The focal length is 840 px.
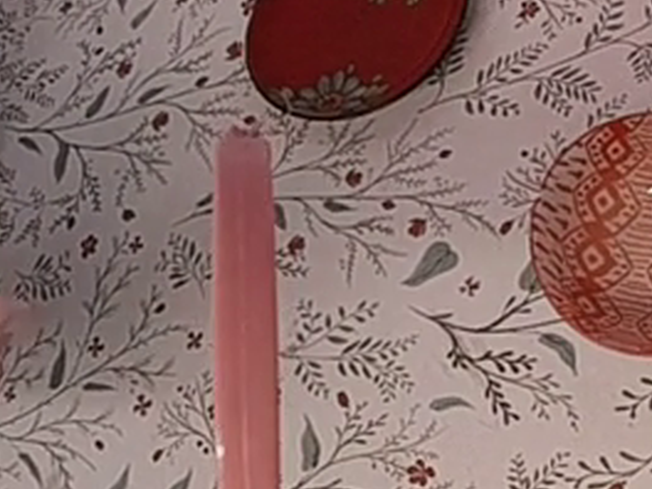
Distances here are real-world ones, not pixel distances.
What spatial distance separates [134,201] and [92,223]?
4.0 centimetres

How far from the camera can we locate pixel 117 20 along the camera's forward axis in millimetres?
673

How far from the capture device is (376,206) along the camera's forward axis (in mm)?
494

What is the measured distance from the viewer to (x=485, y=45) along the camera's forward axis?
50.0 centimetres

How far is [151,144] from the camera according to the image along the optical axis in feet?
1.968

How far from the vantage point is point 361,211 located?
1.635ft

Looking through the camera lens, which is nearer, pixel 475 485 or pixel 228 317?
pixel 228 317

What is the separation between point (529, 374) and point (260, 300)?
30.9 cm

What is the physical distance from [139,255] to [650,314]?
338 millimetres

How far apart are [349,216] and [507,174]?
98 mm

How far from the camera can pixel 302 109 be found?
0.526m

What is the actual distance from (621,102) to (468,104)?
9.2 centimetres

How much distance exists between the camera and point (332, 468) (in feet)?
1.471

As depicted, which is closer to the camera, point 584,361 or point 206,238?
point 584,361

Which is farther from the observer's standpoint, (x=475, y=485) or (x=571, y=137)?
(x=571, y=137)

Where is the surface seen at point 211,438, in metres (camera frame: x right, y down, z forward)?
(-0.068, 0.115, 0.489)

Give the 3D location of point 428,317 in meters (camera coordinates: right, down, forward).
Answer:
(0.056, 0.039, 0.455)

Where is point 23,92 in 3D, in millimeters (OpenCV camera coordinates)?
(-263, -136, 701)

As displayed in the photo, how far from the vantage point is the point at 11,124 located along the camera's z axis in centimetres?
69.2

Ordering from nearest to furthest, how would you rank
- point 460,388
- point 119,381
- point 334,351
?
point 460,388, point 334,351, point 119,381

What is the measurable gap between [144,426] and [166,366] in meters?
0.040

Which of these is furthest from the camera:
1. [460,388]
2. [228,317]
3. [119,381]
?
[119,381]

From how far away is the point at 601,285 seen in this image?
0.401 metres
